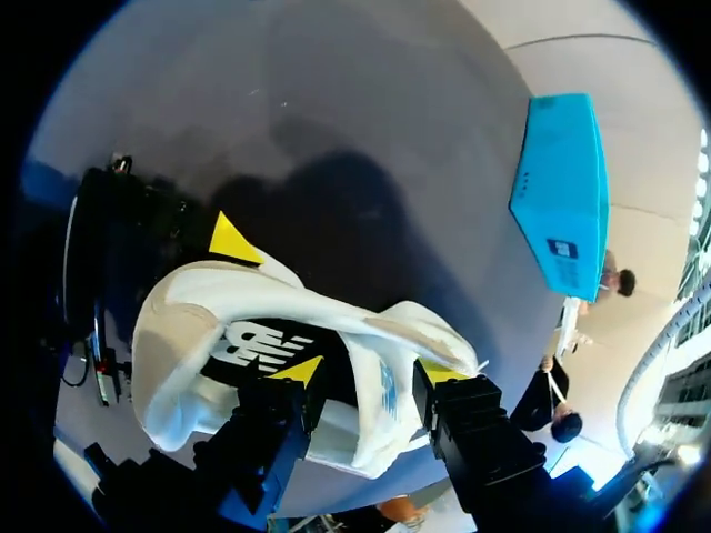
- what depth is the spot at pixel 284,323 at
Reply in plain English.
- Somewhere near 12.4cm.
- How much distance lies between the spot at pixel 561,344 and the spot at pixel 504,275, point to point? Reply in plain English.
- ~162.0cm
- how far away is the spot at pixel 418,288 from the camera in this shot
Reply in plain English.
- Its depth is about 22.9cm.
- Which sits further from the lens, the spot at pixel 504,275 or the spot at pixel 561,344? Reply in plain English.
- The spot at pixel 561,344 is further away.
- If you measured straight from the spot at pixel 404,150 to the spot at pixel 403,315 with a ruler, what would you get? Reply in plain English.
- About 14.8cm.
